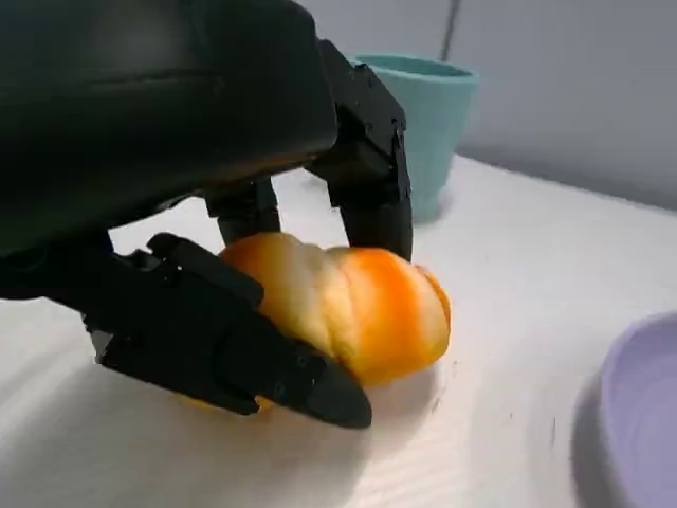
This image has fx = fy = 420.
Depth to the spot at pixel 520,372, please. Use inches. 7.3in
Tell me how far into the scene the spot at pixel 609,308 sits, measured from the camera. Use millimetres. 227mm
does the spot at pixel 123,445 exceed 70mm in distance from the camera yes
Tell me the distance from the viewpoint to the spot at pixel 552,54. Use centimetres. 36.0cm
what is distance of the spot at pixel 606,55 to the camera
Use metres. 0.346m
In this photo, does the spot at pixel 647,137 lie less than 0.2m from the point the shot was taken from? no
